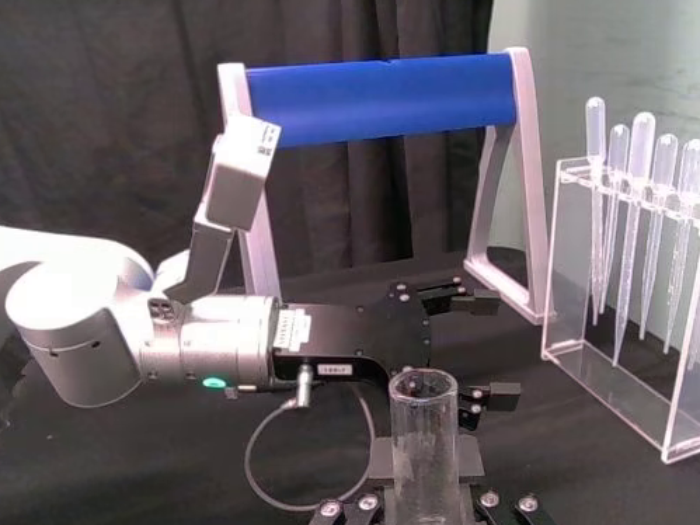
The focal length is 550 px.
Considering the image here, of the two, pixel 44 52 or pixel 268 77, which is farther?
pixel 44 52

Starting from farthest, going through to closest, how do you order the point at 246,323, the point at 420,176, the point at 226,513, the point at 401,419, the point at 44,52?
the point at 44,52 → the point at 420,176 → the point at 226,513 → the point at 246,323 → the point at 401,419

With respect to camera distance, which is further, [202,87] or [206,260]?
[202,87]

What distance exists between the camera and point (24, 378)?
1.821 feet

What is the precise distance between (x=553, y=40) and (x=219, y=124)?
26.88 inches

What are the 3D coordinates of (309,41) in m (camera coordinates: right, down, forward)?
(-0.074, -0.407, 1.021)

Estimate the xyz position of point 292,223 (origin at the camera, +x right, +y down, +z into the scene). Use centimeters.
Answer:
(-11.6, -7.9, 114.5)

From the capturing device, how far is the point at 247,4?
1.040 m

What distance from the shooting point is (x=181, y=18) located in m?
1.053

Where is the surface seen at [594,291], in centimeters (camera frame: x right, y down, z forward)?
(22.2, 2.6, 48.7)

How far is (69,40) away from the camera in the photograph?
1055 millimetres

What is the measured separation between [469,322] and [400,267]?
0.167 m

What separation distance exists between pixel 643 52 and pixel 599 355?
1.908 feet

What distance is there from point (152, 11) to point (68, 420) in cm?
82.5

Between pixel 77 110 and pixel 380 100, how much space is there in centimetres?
82.9

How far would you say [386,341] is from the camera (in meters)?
0.336

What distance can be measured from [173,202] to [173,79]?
0.810 feet

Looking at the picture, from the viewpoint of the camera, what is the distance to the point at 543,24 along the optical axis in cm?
108.2

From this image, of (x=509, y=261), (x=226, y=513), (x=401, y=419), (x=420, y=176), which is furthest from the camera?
(x=420, y=176)

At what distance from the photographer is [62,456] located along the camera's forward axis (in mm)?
446

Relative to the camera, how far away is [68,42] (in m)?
1.056

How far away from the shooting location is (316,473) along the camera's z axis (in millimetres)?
404

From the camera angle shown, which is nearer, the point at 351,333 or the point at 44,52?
the point at 351,333
